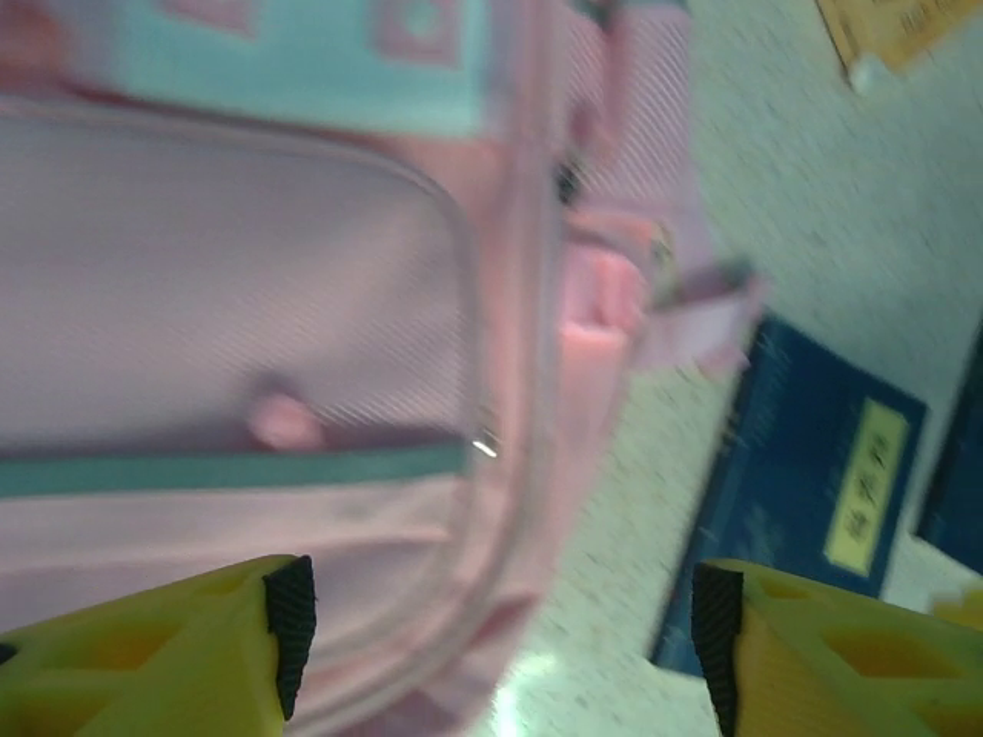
How far apart are the jaw tips and the thin dark blue book at [810, 472], in mm? Answer in a sentence.
=> Measured at the fingertips, my distance to the thin dark blue book at [810, 472] is 280 millimetres.
Depth of the bag at [340, 341] from the viewer, in mm? Answer in a sentence.
=> Seen from the camera, the bag at [340, 341] lies at a depth of 169 millimetres.
Should the TCP slide left or right to align with the bag at [340, 341]? Answer in a sentence.
=> In this image, the bag at [340, 341] sits on the gripper's left.
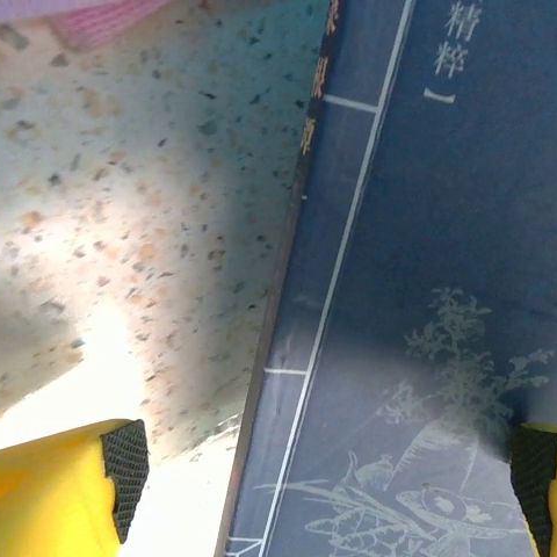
How far apart are the jaw tips and the thin dark blue book, in mm? Answer in a sentence.
=> Measured at the fingertips, my distance to the thin dark blue book is 49 millimetres.
